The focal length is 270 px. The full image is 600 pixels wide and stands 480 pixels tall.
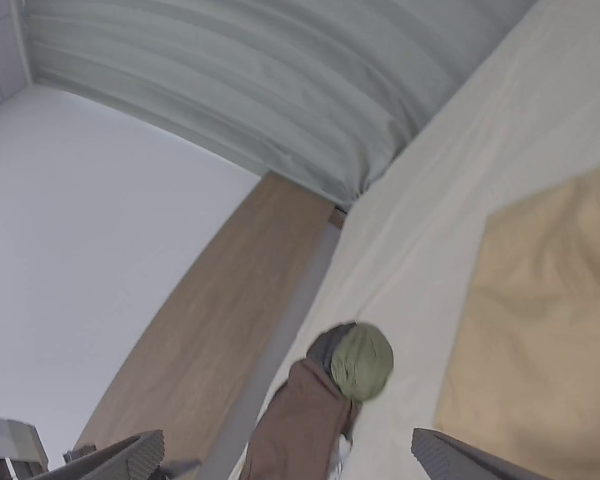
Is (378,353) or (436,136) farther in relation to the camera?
(436,136)

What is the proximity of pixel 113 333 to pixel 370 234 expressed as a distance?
942 mm

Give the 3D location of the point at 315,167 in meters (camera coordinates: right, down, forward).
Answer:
(0.076, -0.361, 1.338)

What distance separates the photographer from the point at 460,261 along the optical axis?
347 mm

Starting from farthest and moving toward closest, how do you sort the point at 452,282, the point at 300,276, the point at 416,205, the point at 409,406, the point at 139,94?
1. the point at 139,94
2. the point at 300,276
3. the point at 416,205
4. the point at 452,282
5. the point at 409,406

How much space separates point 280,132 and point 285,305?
0.808 meters

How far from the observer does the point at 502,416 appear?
13.7 centimetres

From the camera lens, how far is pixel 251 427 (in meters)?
0.743

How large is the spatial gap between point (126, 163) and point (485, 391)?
62.52 inches

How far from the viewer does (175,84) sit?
1.216 meters

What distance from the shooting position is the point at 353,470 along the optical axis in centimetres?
26.0

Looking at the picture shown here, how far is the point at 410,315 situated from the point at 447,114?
734mm

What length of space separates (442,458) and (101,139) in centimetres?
179.5

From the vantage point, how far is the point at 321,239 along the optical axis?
1.301 m

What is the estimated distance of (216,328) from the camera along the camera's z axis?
884mm

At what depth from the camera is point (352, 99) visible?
1.037 meters

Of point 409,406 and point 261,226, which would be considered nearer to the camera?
point 409,406

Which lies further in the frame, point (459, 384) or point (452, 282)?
point (452, 282)

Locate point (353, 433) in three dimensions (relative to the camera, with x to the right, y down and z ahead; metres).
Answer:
(0.082, 0.272, 0.316)

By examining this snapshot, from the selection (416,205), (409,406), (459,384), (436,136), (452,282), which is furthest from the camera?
(436,136)

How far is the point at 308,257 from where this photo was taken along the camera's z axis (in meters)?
1.182

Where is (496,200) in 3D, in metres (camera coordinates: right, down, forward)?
(0.279, -0.067, 0.341)

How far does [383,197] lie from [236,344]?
740 mm
